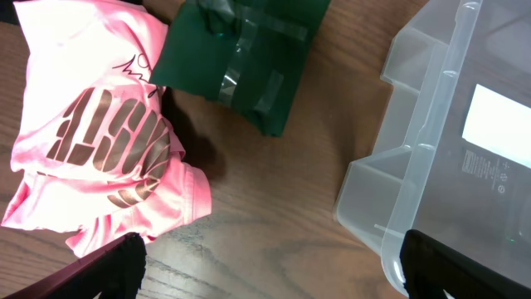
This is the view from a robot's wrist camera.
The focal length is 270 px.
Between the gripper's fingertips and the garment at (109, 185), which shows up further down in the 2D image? the gripper's fingertips
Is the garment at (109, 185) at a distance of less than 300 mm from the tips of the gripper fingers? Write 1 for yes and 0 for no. 1
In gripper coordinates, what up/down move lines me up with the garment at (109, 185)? 47 mm down
